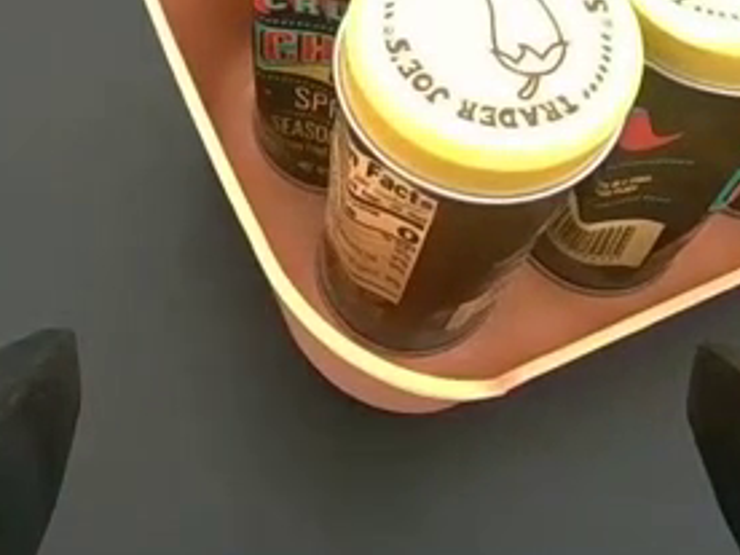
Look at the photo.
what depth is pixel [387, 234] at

0.170 m

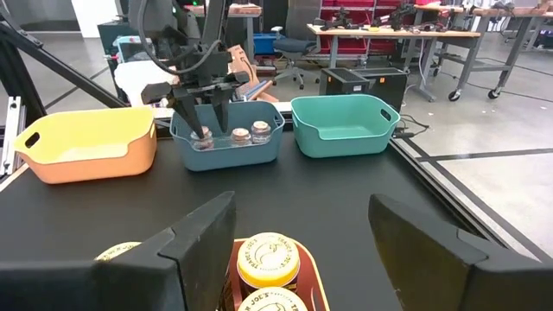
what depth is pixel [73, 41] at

5.035 m

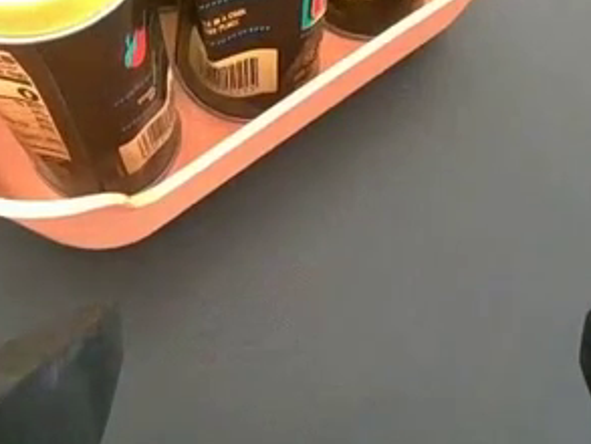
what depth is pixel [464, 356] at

0.208 m

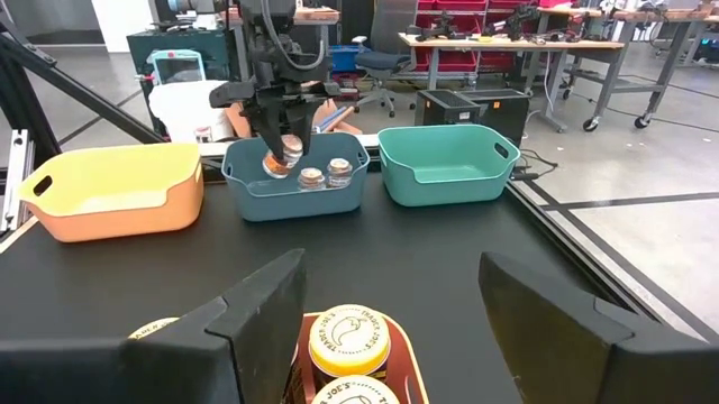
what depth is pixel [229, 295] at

0.074 m

